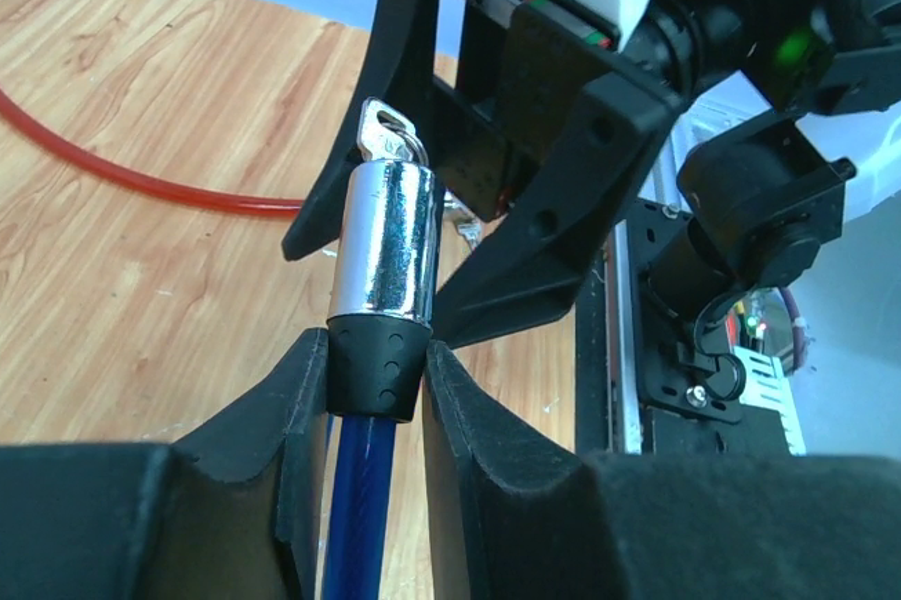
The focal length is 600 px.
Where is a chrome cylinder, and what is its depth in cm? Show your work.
Location: (387, 255)
Opposite edges: (380, 314), (399, 161)
Apparent size = √((399 - 380)² + (314 - 161)²) = 154 px
Physical size ≈ 3.7 cm
Distance = focal length × physical size / apparent size = 600 × 3.7 / 154 = 14.4 cm
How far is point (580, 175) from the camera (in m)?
0.170
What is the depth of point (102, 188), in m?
0.409
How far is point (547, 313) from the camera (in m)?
0.231
